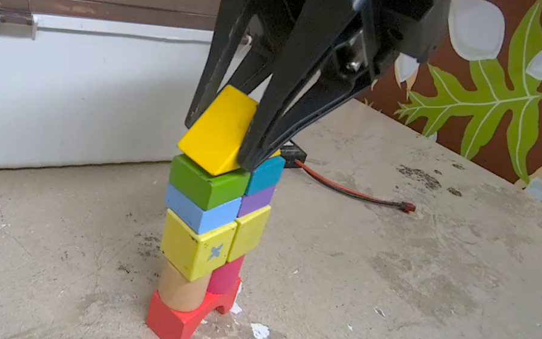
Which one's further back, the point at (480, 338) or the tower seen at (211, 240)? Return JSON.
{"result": "point at (480, 338)"}

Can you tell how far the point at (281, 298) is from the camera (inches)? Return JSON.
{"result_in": 12.6}

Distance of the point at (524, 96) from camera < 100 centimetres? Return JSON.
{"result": true}

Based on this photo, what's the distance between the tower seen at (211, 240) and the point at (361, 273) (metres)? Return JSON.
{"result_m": 0.210}

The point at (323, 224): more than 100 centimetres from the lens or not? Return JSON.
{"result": false}

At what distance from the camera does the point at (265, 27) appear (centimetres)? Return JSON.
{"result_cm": 22.0}

